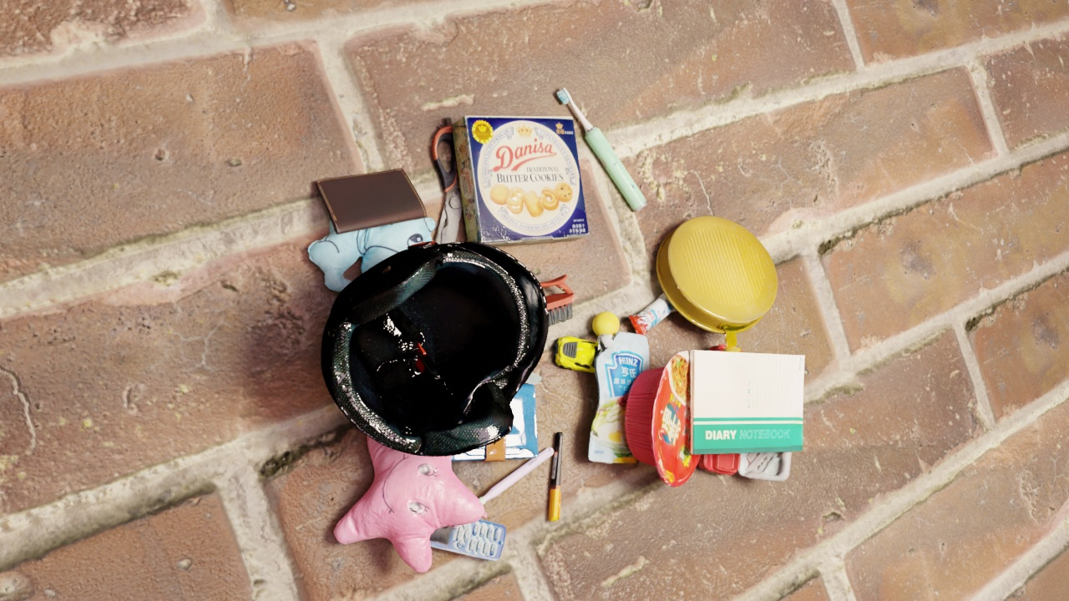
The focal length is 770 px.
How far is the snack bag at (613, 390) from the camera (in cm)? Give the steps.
Endpoints: (624, 332), (614, 463)
Actual size ≈ 19.3 cm
Size in pixels = √((624 - 614)² + (463 - 332)²) = 131 px
Distance = focal length · actual size / size in pixels = 770 · 19.3 / 131 = 113.4 cm
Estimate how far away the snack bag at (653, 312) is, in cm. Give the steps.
Endpoints: (633, 328), (670, 303)
Actual size ≈ 6.9 cm
Size in pixels = √((670 - 633)² + (328 - 303)²) = 45 px
Distance = focal length · actual size / size in pixels = 770 · 6.9 / 45 = 118.1 cm
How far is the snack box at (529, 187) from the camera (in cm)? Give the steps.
Endpoints: (458, 179), (581, 179)
Actual size ≈ 17.7 cm
Size in pixels = 581 - 458 = 123 px
Distance = focal length · actual size / size in pixels = 770 · 17.7 / 123 = 110.8 cm
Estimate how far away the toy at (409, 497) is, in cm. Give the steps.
Endpoints: (373, 473), (485, 514)
Actual size ≈ 15.0 cm
Size in pixels = √((485 - 373)² + (514 - 473)²) = 119 px
Distance = focal length · actual size / size in pixels = 770 · 15.0 / 119 = 97.1 cm
